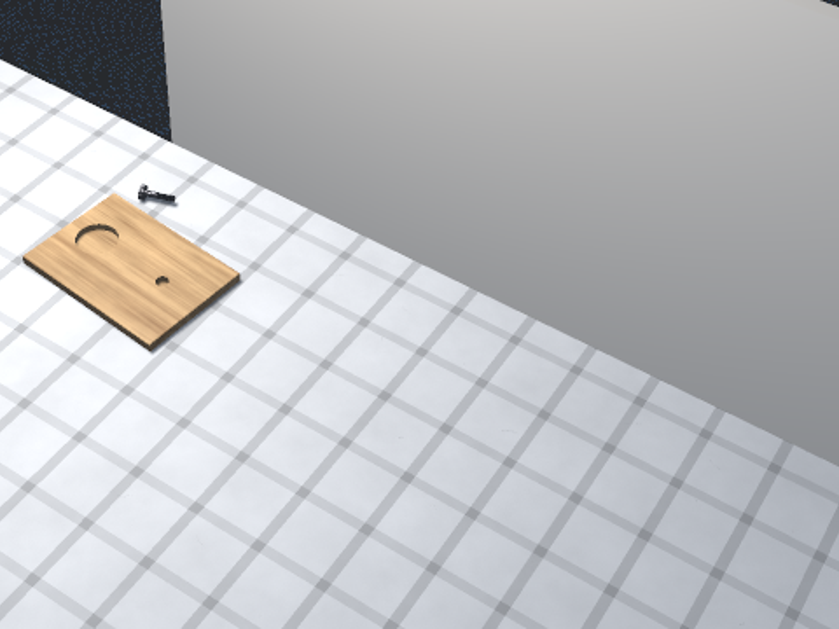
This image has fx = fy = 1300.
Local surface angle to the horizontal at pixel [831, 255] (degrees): 90
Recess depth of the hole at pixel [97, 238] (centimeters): 0.7
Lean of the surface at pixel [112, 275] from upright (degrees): 90
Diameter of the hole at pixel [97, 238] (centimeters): 3.7
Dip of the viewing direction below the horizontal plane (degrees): 47
